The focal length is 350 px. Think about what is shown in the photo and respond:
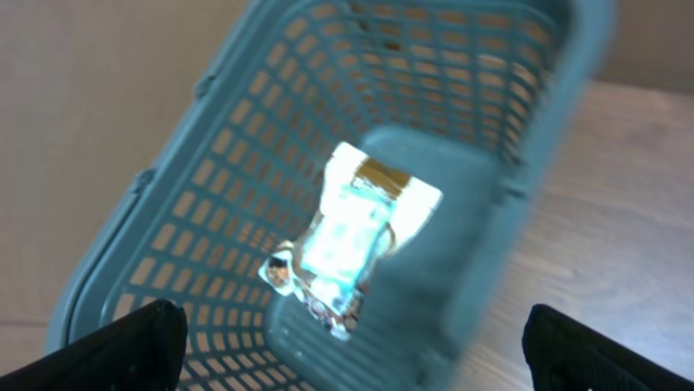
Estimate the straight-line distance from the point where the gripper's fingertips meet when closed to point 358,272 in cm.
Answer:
32.2

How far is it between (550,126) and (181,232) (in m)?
0.33

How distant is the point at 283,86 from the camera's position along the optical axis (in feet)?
1.28

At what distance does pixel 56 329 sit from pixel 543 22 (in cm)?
44.3

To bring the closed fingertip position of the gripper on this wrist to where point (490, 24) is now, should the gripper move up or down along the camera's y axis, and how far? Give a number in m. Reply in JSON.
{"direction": "up", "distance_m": 0.175}

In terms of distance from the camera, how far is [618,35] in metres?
0.41

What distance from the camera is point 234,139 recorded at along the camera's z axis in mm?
363

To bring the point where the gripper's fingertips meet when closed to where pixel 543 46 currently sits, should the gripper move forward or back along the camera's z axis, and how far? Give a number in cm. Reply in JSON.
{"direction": "forward", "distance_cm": 16.2}

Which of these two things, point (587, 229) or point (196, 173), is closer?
point (196, 173)

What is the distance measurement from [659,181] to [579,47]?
311 mm

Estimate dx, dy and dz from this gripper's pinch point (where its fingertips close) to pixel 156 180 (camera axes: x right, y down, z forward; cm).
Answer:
(-17.1, -4.8, 22.0)

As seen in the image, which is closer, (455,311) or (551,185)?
(455,311)

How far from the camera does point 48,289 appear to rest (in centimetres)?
39.6

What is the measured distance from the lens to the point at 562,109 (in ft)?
0.62

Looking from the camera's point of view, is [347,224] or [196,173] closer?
[196,173]

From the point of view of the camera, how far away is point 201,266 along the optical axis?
379 millimetres

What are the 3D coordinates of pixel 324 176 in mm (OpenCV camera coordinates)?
(-33, -28, 492)

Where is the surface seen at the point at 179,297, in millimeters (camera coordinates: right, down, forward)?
(-177, 106, 368)

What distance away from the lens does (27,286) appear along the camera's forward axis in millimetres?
385

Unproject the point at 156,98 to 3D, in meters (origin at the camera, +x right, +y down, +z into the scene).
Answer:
(-0.242, -0.124, 0.443)

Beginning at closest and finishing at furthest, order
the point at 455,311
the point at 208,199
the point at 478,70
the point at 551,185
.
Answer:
the point at 455,311 → the point at 478,70 → the point at 208,199 → the point at 551,185

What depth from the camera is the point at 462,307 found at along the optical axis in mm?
179

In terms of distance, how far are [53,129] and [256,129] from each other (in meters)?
0.21

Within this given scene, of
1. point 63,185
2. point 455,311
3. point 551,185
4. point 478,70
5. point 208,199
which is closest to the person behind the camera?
point 455,311

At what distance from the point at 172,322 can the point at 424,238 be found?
1.265 ft

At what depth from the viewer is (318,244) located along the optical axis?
1.401 feet

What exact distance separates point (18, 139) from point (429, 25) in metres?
0.42
